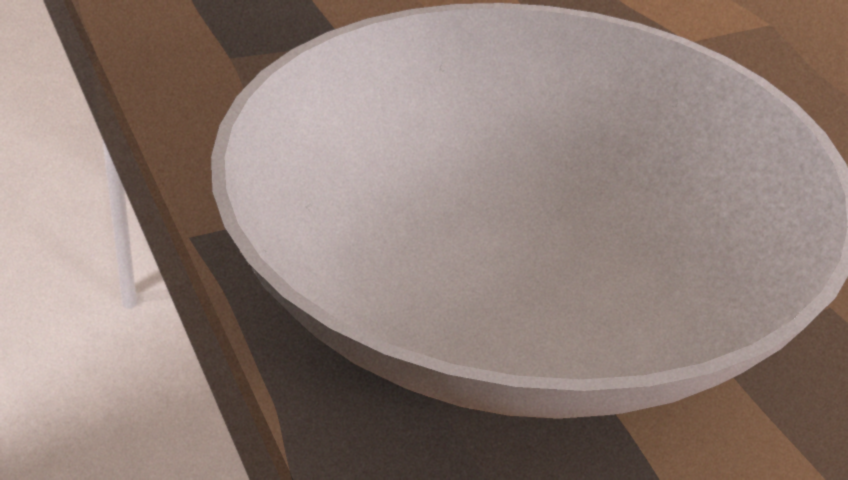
The bowl at pixel column 533, row 206 and the spot at pixel column 285, row 91 sit about 72 mm from each other.
Between the spot at pixel column 798, row 43 and the bowl at pixel column 533, row 206, the one that lies farther from the camera is the spot at pixel column 798, row 43.
The distance from the camera to the spot at pixel column 490, row 49 is 362 mm.
Looking through the camera, the spot at pixel column 369, row 278 is about 322 mm away.
